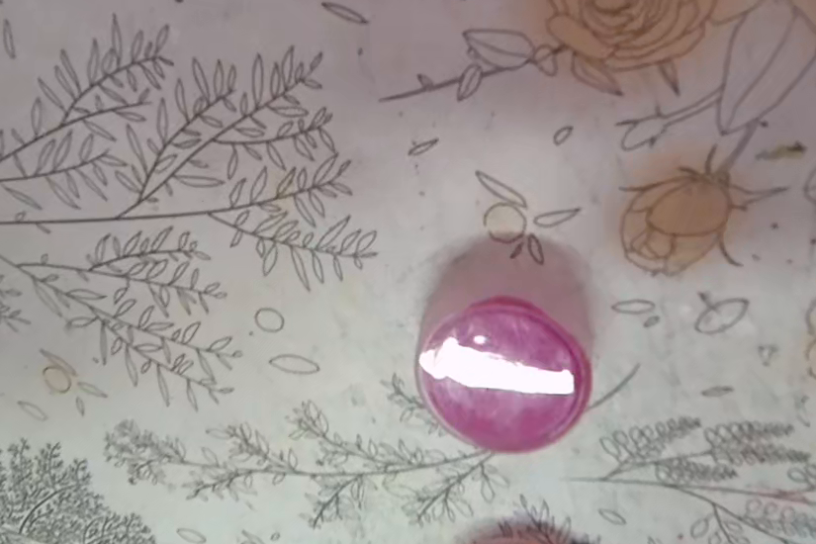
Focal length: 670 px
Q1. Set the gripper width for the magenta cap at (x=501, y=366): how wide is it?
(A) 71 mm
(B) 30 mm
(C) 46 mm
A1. B

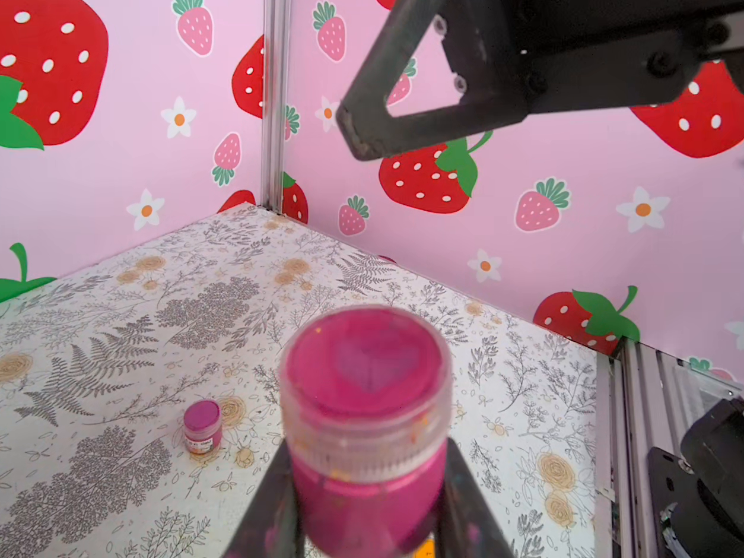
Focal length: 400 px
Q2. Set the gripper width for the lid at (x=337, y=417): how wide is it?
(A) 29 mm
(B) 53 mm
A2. A

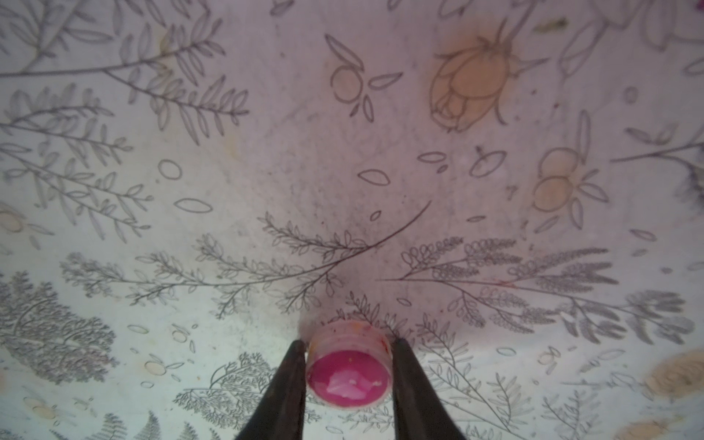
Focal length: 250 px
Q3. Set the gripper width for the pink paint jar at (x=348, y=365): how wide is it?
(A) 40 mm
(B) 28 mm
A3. B

